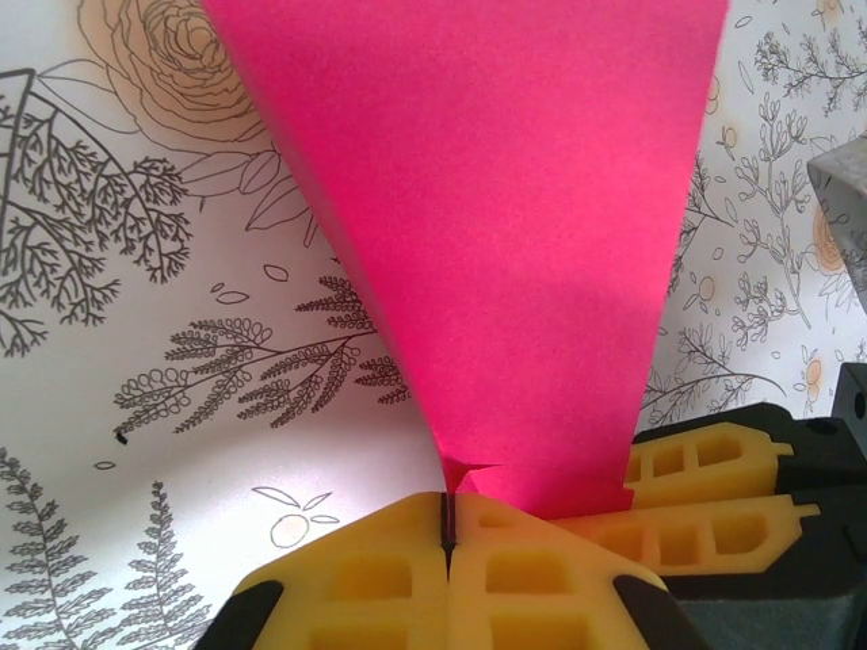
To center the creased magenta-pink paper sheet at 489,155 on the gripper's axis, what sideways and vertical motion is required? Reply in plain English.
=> To center the creased magenta-pink paper sheet at 489,155 on the tool axis, the gripper moves 7 mm right and 59 mm up.
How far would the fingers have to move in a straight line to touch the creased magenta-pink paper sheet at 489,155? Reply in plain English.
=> The gap between the jaw tips and the creased magenta-pink paper sheet at 489,155 is about 63 mm.
